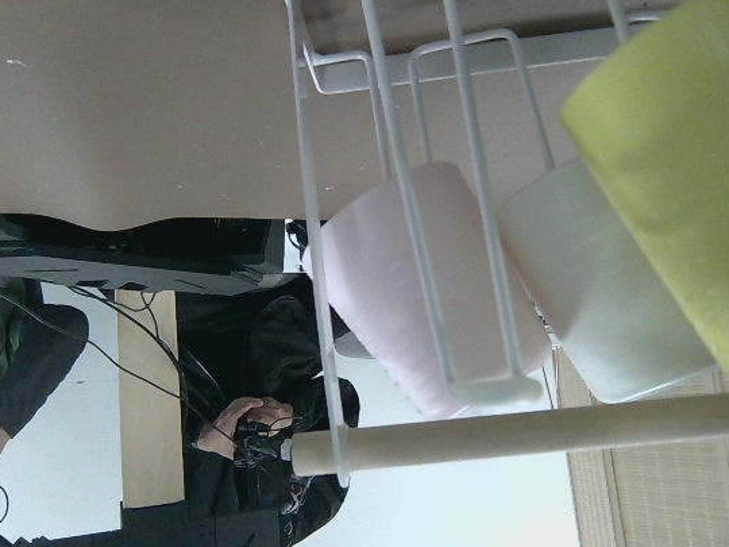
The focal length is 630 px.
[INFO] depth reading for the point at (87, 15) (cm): 24.3
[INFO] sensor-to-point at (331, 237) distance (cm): 23.5
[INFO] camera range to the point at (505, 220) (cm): 24.0
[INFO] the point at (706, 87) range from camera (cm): 12.9
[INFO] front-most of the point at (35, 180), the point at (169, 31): point at (169, 31)
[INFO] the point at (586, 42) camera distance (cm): 28.4
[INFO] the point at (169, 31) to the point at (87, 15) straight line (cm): 3.1
